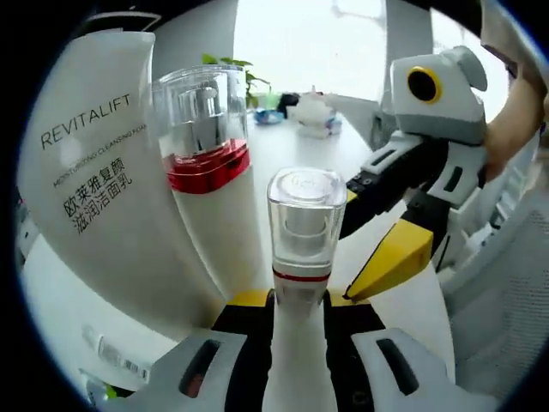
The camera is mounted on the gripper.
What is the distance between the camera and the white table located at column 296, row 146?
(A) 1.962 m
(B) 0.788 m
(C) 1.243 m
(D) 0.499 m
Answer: D
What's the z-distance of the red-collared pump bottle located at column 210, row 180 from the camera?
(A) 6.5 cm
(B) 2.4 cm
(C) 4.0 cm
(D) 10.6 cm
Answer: A
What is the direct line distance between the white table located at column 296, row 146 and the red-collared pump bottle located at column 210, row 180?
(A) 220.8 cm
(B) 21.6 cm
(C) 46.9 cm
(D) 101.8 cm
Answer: C
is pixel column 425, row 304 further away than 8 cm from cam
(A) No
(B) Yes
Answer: B
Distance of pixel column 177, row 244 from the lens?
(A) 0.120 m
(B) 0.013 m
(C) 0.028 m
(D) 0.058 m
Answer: D
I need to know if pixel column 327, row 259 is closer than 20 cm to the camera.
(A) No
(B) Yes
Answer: B
